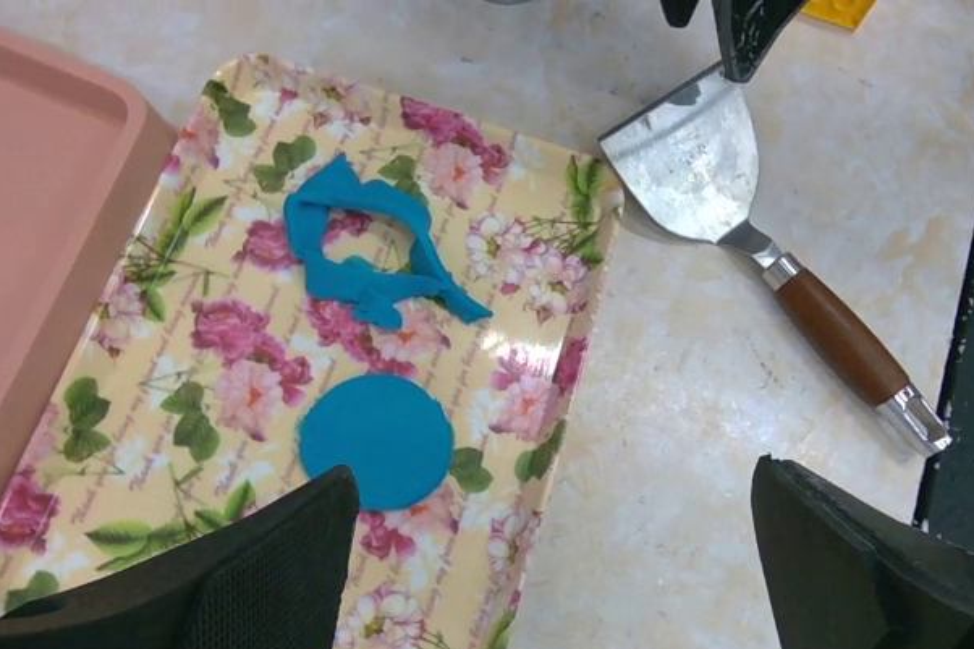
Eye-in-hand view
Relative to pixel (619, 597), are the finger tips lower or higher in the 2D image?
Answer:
The finger tips are higher in the 2D image.
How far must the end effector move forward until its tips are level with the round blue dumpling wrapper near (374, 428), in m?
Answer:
Looks like 0.109 metres.
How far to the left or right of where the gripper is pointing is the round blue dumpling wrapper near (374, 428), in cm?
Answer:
From here, 8.6 centimetres left.
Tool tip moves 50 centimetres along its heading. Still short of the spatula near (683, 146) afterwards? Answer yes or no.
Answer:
No
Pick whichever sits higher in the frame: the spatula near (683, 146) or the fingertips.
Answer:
The spatula near (683, 146) is higher in the frame.
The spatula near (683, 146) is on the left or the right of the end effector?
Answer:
Looks like right.
